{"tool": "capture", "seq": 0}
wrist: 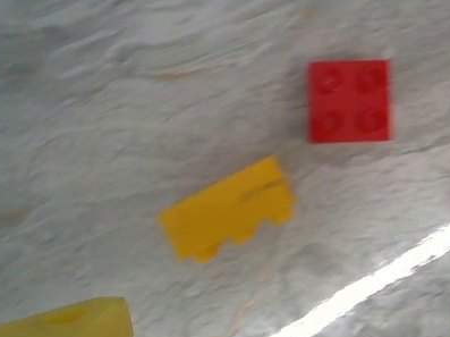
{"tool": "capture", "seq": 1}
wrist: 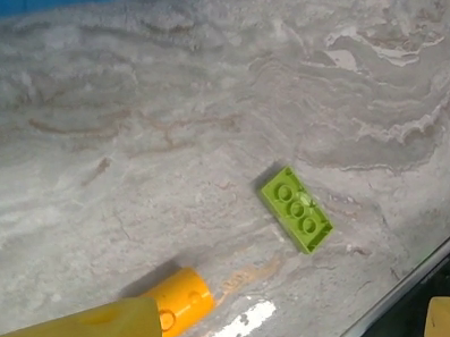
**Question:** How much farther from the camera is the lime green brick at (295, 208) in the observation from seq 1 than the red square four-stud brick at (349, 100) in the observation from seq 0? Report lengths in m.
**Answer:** 0.175

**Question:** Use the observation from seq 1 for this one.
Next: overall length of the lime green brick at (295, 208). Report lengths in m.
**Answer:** 0.063

